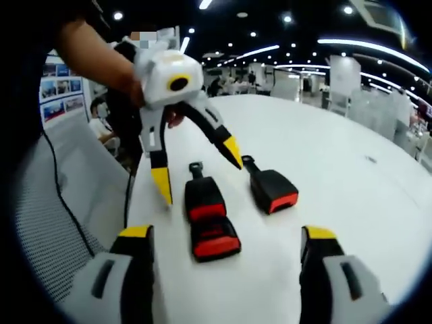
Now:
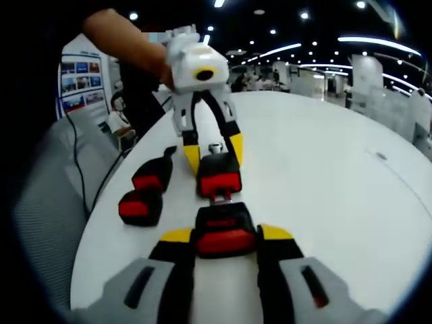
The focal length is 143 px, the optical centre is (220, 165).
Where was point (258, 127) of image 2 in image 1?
[269, 138]
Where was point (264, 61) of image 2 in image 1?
[240, 62]
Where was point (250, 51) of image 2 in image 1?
[227, 53]
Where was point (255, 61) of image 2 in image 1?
[231, 63]
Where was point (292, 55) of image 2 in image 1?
[269, 57]
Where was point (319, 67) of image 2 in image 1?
[295, 67]
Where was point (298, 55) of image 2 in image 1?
[275, 56]
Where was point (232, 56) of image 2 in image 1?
[209, 58]
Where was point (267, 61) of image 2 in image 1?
[243, 62]
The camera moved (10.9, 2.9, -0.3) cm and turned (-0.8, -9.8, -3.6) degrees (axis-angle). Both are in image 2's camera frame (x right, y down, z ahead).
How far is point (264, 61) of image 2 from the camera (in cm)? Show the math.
Same point in image 1: (240, 62)
Lens distortion: too large to triangulate
Depth by eye ≈ 448.4 cm
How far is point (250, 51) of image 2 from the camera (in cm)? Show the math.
Same point in image 1: (227, 53)
Lens distortion: too large to triangulate
Depth by eye ≈ 432.7 cm
